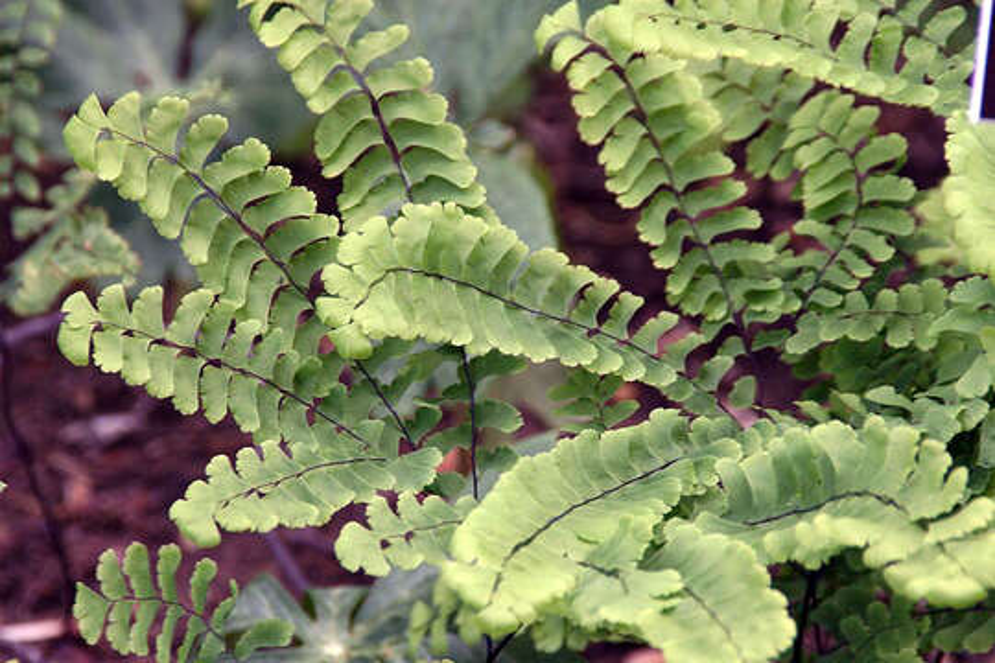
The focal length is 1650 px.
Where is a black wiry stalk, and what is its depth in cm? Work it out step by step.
Pixel: (264, 249)
Endpoints: (105, 127), (411, 444)
Apparent size = sqrt((411 - 105)^2 + (444 - 127)^2) = 441 px
Physical size: about 13.0 cm
Distance = focal length * physical size / apparent size = 1650 * 13.0 / 441 = 48.6 cm
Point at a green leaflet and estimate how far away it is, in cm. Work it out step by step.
Pixel: (485, 297)
Endpoints: (327, 267), (680, 356)
Apparent size = sqrt((680 - 327)^2 + (356 - 267)^2) = 364 px
Physical size: about 10.5 cm
Distance = focal length * physical size / apparent size = 1650 * 10.5 / 364 = 47.6 cm
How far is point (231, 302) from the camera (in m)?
0.48
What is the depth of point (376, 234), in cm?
45.7
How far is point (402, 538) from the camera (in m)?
0.45
